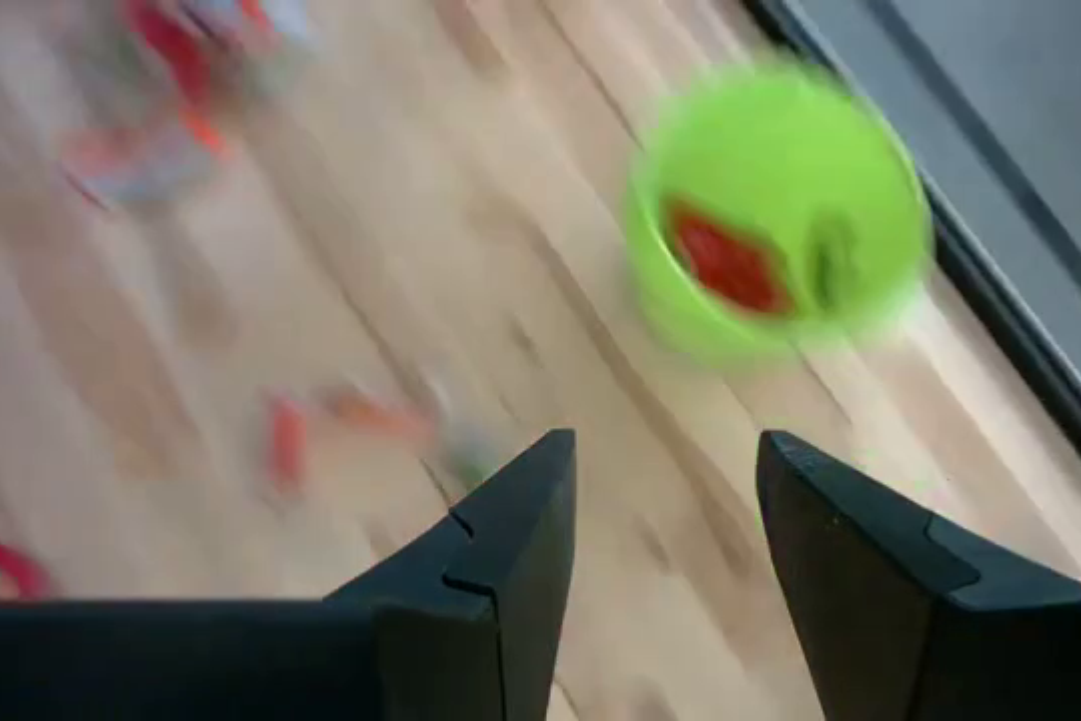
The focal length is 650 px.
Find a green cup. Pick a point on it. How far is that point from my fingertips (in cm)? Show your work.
Where the fingertips would meet: at (686, 467), depth ≈ 10.9 cm
Green cup: at (775, 157), depth ≈ 37.9 cm
Forward = object depth - fingertip depth = 37.9 - 10.9 = 27.0 cm
Right of the fingertips ≈ 7.9 cm
Down from the fingertips ≈ -13.5 cm
Straight-line distance = √(forward² + right² + down²) = √(27.0² + 7.9² + (-13.5)²) = 31.2 cm
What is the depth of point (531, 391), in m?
0.379
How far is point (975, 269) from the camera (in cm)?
44.1
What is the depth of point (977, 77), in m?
1.647
